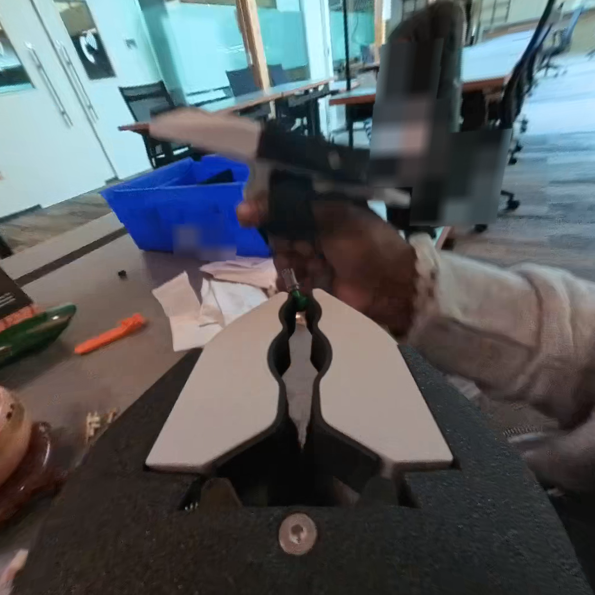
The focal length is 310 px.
### As seen in the photo, which lies farther from the camera: the spot at pixel column 65, row 374 or the spot at pixel column 72, row 70?
(1) the spot at pixel column 65, row 374 (2) the spot at pixel column 72, row 70
2

### What distance is the spot at pixel column 47, row 67 from the camera at?
(1) 3919 mm (2) 8256 mm
1

### Let me know the depth of the spot at pixel column 16, row 410.
(1) 32 mm (2) 106 mm (3) 194 mm (4) 58 mm
3

### From the spot at pixel column 72, row 70, how far is the spot at pixel column 16, row 410?
(1) 12251 mm (2) 5535 mm (3) 8235 mm
2

### I'd like the distance from the camera to the spot at pixel column 147, row 243.
(1) 268 mm (2) 537 mm
2

### I wonder if the spot at pixel column 138, row 88 is further away from the camera than the spot at pixel column 205, row 195.
(1) No (2) Yes
2

### Distance, the spot at pixel column 205, row 195 to the spot at pixel column 47, row 67?
(1) 9762 mm (2) 18358 mm (3) 5191 mm (4) 34523 mm
3

### What is the true 3D distance from the spot at pixel column 147, row 243 to the spot at pixel column 65, row 374?
(1) 280 mm (2) 158 mm
1

